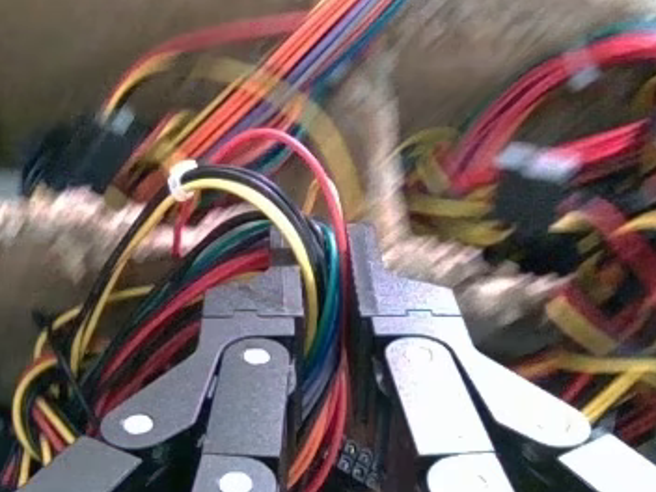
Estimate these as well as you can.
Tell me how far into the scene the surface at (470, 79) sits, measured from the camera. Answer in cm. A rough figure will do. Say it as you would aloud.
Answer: twenty-eight centimetres
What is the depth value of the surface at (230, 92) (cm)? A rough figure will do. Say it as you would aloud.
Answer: twenty-two centimetres
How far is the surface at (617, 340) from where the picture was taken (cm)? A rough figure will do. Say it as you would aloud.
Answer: twenty-two centimetres
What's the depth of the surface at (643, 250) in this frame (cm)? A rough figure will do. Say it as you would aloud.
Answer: twenty-one centimetres
